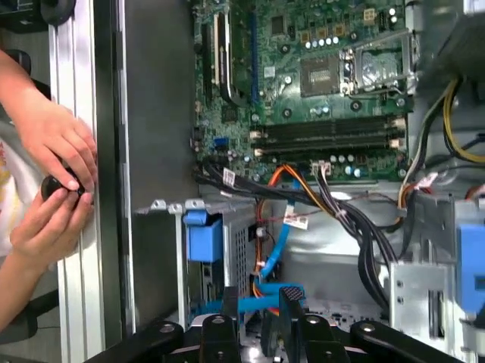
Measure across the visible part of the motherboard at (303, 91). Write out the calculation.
True span ≈ 24.3 cm
Edge pixels: (196, 91), (407, 91)
Span in pixels = 407 − 196 = 211 px
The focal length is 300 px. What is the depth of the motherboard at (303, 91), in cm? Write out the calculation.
Distance = focal length × true span / span in pixels = 300 × 24.3 / 211 = 34.5 cm
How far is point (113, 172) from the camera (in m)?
0.243
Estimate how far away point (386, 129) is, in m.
0.305
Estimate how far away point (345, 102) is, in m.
0.325
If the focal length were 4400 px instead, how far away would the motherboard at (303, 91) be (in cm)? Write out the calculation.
Distance = focal length × true span / span in pixels = 4400 × 24.3 / 211 = 506.7 cm
